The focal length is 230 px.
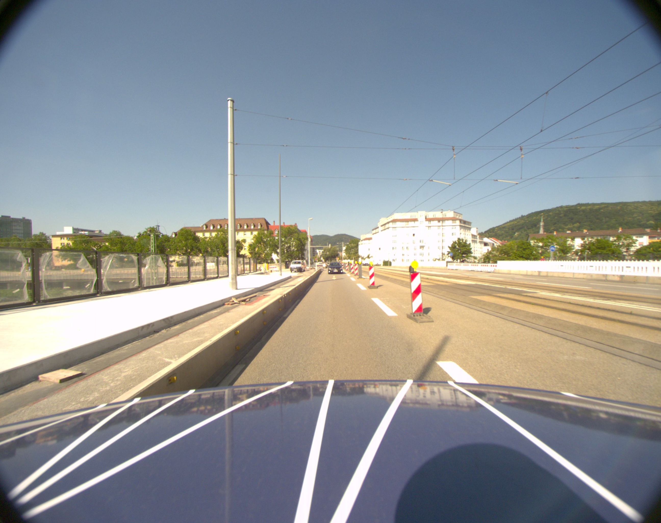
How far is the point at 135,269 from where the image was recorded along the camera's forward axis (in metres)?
11.4

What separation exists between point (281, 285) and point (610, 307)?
626 inches

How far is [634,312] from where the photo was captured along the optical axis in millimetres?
5840

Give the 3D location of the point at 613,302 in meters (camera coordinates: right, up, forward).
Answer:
(9.11, -1.24, 7.50)

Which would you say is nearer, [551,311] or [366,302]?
[551,311]

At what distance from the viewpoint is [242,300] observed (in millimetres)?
10874

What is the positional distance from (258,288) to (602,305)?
14264 mm

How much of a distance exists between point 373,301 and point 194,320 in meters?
6.33

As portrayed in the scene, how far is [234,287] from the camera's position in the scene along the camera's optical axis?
11790mm

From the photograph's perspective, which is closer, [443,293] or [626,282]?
[443,293]

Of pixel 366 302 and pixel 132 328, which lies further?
pixel 366 302

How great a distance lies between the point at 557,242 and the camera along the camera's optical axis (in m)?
74.8

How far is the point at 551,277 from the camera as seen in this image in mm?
20655

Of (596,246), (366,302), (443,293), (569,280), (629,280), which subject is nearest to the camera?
(366,302)

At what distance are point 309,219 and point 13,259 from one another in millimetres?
50689

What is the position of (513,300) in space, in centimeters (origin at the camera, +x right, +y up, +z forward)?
(624, -126, 798)

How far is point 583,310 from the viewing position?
20.9 ft

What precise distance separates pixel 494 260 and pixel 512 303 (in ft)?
289

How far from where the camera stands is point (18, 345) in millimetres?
4395

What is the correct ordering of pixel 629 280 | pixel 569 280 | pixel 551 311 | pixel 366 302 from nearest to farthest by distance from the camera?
pixel 551 311
pixel 366 302
pixel 629 280
pixel 569 280

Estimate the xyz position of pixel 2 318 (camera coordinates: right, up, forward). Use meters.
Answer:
(-8.95, -1.47, 6.31)

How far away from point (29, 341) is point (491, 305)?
11261 millimetres

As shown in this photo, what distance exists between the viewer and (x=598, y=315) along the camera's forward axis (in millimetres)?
5748
